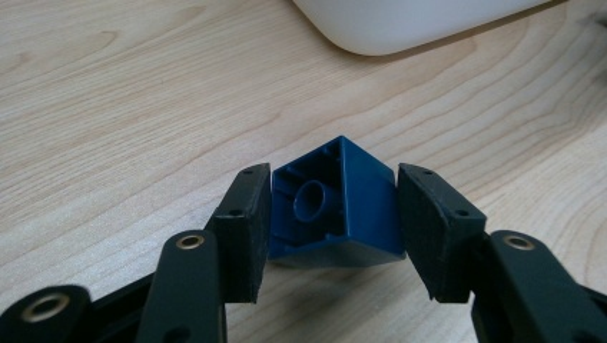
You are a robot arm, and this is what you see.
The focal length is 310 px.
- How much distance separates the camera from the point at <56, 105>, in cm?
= 14.1
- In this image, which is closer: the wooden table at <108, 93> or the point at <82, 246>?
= point at <82, 246>
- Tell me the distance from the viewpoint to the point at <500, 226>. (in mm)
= 125
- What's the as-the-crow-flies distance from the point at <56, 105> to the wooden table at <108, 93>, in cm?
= 2.2
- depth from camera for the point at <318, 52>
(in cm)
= 17.1
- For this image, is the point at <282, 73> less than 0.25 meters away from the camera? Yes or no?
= Yes
